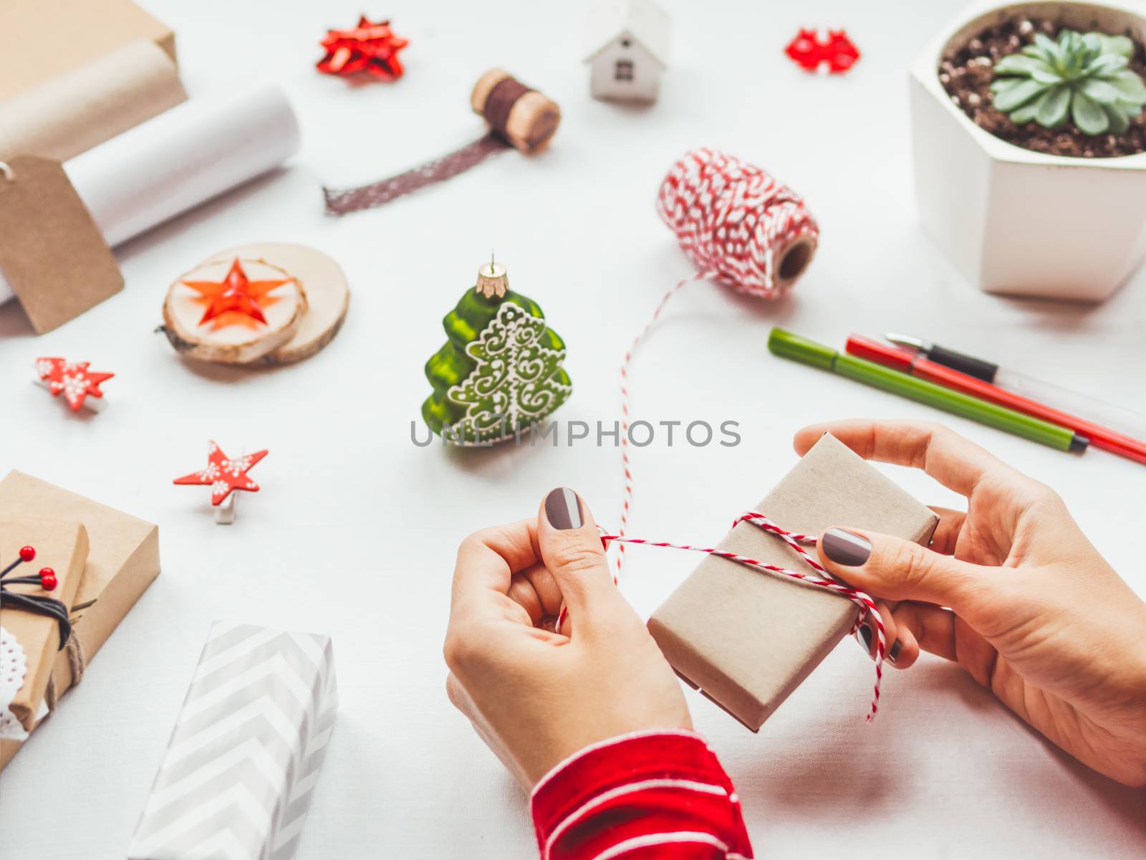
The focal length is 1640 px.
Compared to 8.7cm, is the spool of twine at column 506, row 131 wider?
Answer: no
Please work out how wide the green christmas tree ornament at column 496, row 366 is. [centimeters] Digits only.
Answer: 7.3
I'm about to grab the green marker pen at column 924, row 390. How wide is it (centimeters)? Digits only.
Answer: 1.0
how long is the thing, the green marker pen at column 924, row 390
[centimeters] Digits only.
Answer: 14.8
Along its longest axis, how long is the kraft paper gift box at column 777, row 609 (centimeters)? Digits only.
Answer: 10.1
